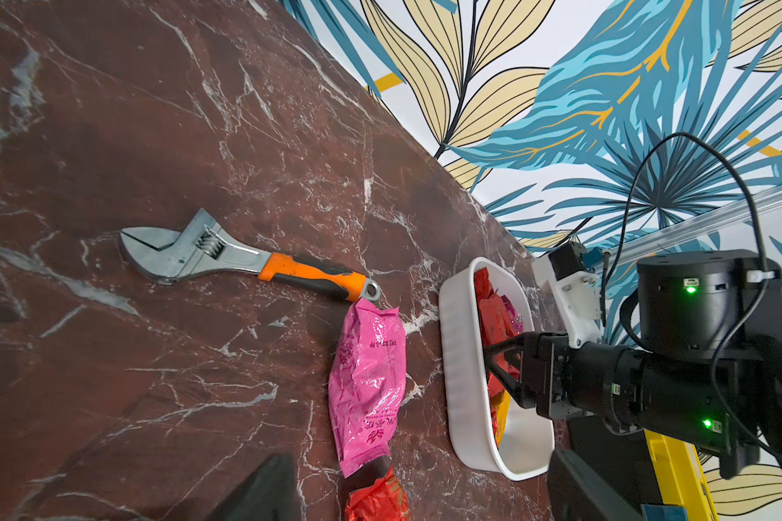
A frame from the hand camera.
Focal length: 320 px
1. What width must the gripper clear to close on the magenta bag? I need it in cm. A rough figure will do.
6
